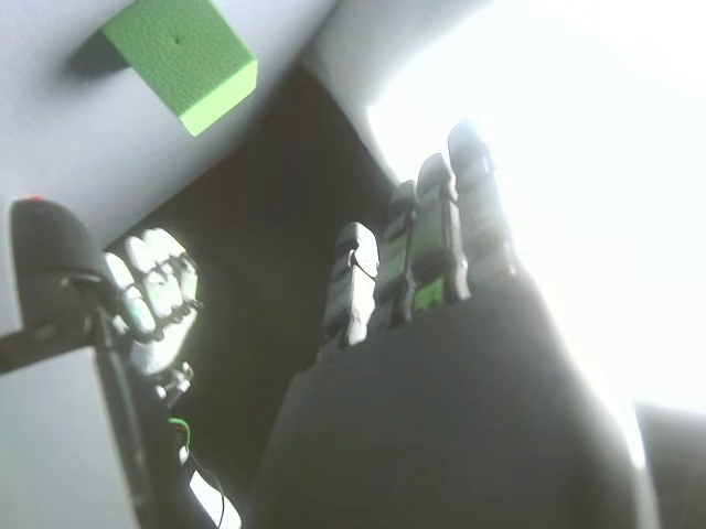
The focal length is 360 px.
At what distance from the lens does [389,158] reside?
1.992 ft

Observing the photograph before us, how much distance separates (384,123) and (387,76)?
75 mm

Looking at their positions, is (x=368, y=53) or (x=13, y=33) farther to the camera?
(x=368, y=53)

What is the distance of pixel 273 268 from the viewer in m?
0.876

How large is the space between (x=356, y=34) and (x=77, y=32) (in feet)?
1.223

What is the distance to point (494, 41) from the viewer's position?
1.293 feet

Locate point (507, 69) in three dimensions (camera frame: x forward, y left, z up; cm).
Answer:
(40.8, -14.7, 23.9)

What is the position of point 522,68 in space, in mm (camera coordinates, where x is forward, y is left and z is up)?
(400, -160, 235)

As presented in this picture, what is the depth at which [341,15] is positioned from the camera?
0.471 metres

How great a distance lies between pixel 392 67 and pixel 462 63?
10.2 cm

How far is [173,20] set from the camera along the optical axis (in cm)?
20.3

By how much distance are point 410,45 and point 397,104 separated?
0.275ft

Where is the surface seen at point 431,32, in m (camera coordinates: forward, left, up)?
(0.420, -0.063, 0.290)

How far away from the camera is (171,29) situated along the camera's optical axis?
20.4 cm

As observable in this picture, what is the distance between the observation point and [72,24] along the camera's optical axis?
0.593 ft

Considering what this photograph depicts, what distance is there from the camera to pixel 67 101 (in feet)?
0.779

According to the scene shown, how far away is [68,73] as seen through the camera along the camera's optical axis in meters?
0.213

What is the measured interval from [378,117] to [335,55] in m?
0.103

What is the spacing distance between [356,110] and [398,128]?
0.257 ft
